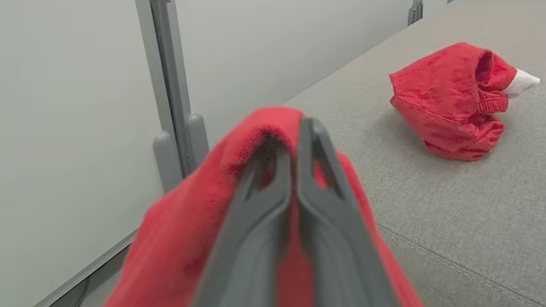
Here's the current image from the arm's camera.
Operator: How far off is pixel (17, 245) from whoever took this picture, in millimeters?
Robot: 668 millimeters
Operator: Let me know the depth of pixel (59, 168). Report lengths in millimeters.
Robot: 676 millimeters
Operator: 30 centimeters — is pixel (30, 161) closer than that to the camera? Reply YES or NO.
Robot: NO
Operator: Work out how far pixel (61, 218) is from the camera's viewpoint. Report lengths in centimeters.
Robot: 71.3 centimeters
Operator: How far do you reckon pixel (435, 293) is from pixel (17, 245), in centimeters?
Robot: 57.9 centimeters
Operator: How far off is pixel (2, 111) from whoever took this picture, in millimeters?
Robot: 585 millimeters
